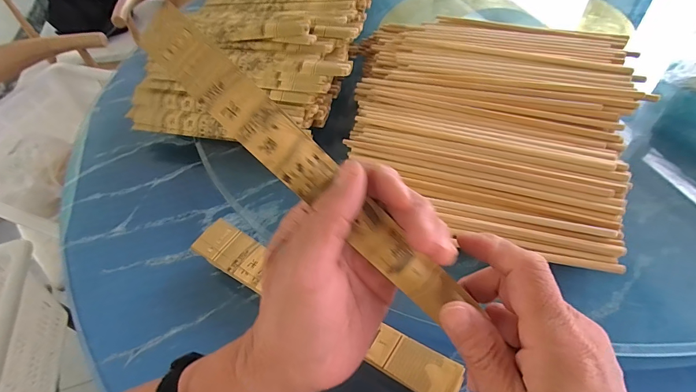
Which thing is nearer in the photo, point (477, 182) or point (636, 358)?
point (636, 358)

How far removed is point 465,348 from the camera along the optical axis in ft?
0.642

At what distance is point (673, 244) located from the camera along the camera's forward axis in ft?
1.196

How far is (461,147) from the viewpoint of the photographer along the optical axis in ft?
1.318

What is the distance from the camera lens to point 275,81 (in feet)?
1.530

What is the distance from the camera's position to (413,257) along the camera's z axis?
220mm

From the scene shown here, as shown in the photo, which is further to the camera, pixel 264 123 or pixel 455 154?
pixel 455 154

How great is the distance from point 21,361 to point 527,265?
72.3 cm

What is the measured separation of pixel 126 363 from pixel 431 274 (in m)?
0.306

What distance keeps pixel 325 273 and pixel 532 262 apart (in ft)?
0.359

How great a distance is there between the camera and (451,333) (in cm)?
20.1

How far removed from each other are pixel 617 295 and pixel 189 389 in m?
0.359

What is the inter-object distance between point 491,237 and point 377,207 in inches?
2.72

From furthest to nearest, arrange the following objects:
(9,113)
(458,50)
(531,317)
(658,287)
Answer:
(9,113) → (458,50) → (658,287) → (531,317)

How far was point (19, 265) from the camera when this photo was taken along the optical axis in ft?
1.878

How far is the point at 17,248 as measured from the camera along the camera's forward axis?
0.600 m

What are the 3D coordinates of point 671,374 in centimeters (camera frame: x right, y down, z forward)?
(24.6, 13.6, 28.7)

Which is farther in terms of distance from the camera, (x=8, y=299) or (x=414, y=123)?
(x=8, y=299)

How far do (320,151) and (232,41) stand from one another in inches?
15.11

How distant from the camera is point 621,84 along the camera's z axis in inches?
15.89

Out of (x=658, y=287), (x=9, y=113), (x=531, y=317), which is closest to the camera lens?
(x=531, y=317)

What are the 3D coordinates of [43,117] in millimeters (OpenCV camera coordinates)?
(-780, -200, 900)

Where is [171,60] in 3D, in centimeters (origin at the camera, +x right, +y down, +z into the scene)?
(-10.0, -7.7, 20.5)
